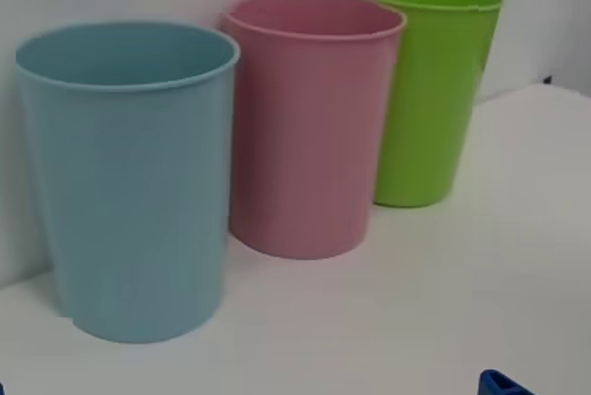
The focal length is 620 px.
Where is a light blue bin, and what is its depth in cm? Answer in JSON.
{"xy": [130, 154], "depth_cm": 41.7}
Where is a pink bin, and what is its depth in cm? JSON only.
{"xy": [312, 94], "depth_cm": 52.2}
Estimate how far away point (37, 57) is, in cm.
47.9
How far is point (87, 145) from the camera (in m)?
0.413
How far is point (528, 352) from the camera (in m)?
0.496
